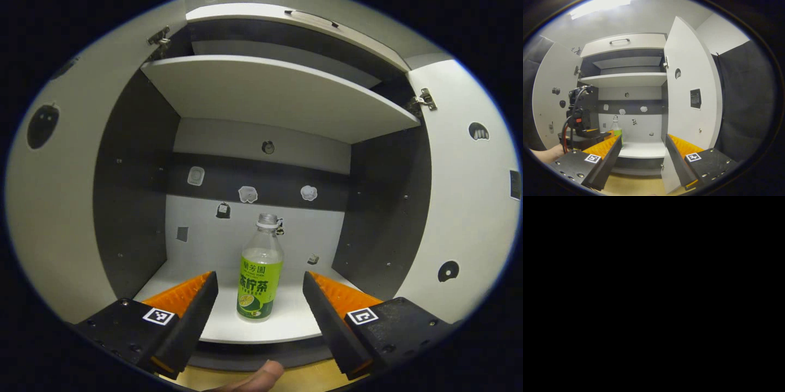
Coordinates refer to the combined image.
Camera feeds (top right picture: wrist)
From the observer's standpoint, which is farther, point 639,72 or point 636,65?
point 636,65

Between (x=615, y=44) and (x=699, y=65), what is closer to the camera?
(x=699, y=65)

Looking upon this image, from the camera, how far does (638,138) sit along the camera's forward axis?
0.62 metres

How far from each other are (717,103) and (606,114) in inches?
27.63

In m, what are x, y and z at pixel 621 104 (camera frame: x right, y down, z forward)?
(-0.245, 0.058, 0.629)

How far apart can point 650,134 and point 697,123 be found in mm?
565

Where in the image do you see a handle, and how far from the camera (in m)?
(619, 41), 0.362 m

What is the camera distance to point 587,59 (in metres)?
0.37

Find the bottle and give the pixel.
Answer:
[616,126]

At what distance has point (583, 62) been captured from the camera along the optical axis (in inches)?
13.76

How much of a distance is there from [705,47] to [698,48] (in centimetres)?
1.6

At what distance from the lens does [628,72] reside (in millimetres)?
628

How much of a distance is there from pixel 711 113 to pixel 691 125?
72 mm

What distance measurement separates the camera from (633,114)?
63.4 cm

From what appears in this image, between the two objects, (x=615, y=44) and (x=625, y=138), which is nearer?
(x=615, y=44)

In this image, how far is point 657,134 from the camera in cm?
63.7

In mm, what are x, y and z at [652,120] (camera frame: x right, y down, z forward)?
(-13, 199, 644)

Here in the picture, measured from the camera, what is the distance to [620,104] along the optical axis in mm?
628

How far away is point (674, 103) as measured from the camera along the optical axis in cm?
29.0
